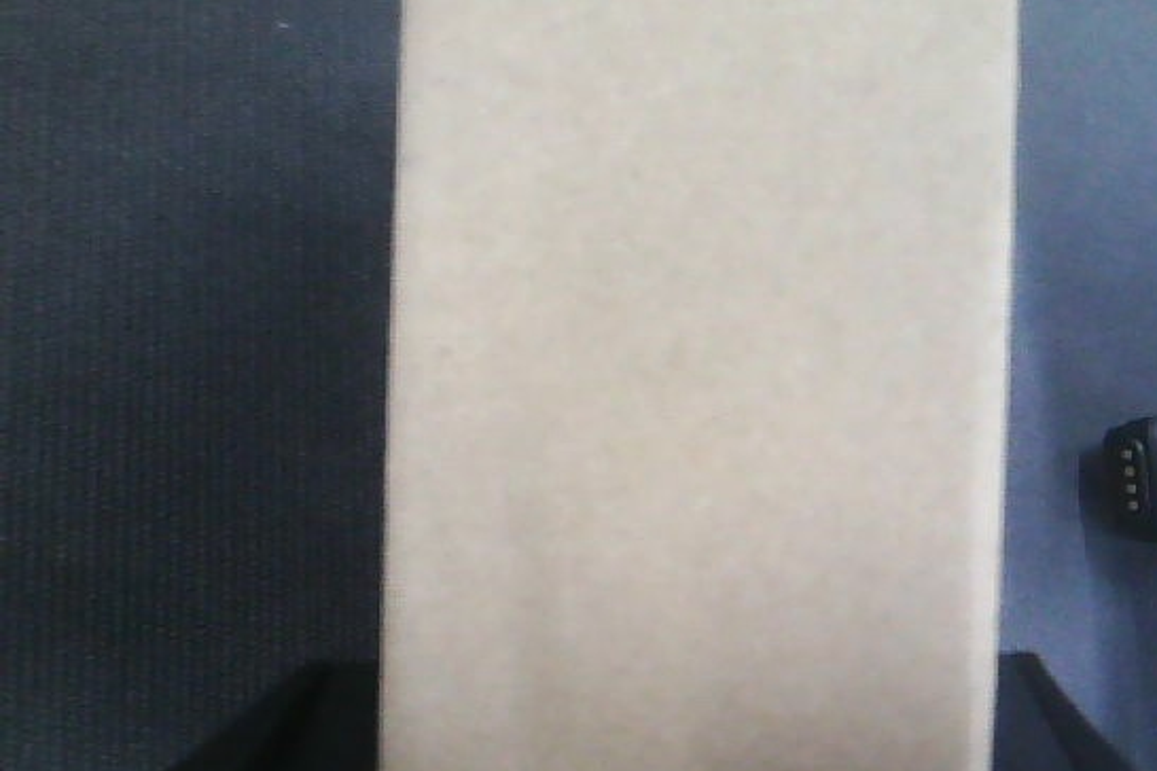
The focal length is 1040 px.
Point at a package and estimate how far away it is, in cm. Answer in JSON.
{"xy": [689, 452], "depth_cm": 7.0}
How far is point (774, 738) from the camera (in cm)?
7.0
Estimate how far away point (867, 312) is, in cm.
7.1
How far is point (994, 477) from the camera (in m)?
0.07
